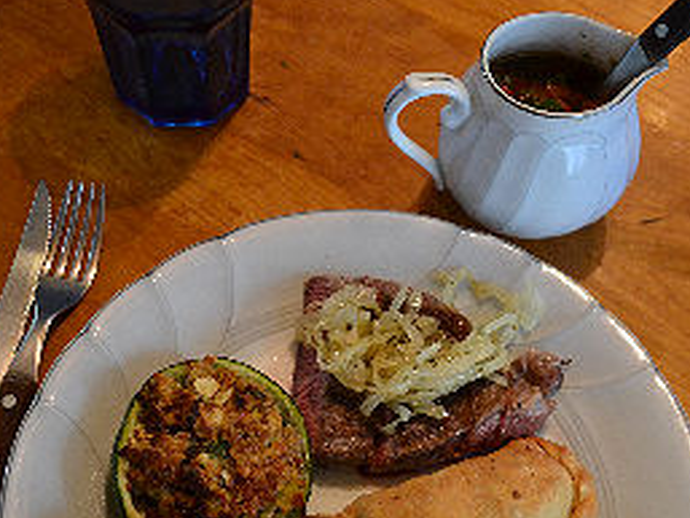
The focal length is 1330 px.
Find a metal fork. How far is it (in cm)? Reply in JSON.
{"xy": [22, 390], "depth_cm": 54.8}
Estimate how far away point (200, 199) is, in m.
0.62
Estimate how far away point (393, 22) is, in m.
0.69
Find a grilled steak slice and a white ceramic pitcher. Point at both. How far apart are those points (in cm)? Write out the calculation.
Grilled steak slice: at (420, 436), depth: about 55.6 cm
White ceramic pitcher: at (524, 138), depth: about 56.4 cm
Gap in the image plane: about 13.4 cm
Depth gap = 56.4 - 55.6 = 0.8 cm
Distance = sqrt(gap in the image plane^2 + depth gap^2) = sqrt(13.4^2 + 0.8^2) = 13.4 cm
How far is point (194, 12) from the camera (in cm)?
57.9
